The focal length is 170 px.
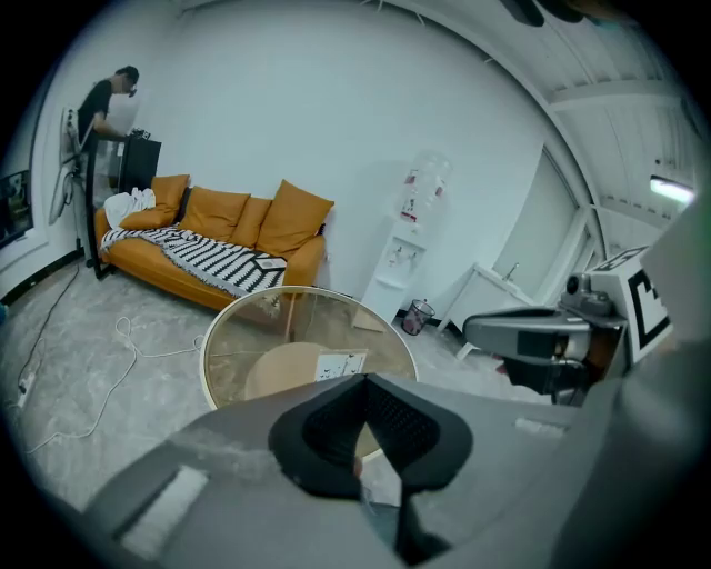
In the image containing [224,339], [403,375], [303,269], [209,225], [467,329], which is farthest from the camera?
[209,225]

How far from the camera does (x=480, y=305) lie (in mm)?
1219

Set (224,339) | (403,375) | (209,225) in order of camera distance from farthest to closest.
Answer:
(209,225) > (403,375) > (224,339)

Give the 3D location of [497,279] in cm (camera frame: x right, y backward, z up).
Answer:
(109.0, -110.7, 6.6)

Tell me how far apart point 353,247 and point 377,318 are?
0.707 m

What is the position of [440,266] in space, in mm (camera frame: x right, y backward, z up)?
(686, -1326, 182)

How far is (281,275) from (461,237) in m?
1.341

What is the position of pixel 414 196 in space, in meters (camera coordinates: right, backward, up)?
(0.309, -0.838, 0.509)

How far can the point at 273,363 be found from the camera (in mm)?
558

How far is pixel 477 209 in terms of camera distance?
111.3 centimetres

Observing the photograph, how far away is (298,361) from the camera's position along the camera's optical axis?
609mm

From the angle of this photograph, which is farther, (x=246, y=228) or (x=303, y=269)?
(x=246, y=228)

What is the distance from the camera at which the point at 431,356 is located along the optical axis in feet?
4.050

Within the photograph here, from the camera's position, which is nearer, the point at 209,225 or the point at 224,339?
the point at 224,339

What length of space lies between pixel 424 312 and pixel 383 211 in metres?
0.847

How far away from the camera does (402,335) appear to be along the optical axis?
135.3 centimetres

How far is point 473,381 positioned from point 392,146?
1.854 m

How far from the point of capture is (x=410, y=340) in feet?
4.332

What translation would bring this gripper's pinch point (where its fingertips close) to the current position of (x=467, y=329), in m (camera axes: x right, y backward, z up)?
(0.079, -0.010, 0.020)

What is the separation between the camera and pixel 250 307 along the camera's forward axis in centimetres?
52.0

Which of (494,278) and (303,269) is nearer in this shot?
(303,269)

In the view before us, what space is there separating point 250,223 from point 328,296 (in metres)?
0.723

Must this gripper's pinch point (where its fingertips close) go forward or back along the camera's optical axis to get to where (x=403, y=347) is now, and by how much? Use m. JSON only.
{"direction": "forward", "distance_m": 0.432}

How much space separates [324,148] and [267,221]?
603 mm

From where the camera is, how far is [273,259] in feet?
2.843

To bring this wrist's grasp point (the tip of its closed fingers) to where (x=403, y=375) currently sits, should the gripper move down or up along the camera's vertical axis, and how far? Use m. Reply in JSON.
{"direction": "down", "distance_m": 0.208}

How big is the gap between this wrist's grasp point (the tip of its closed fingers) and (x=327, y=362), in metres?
0.181
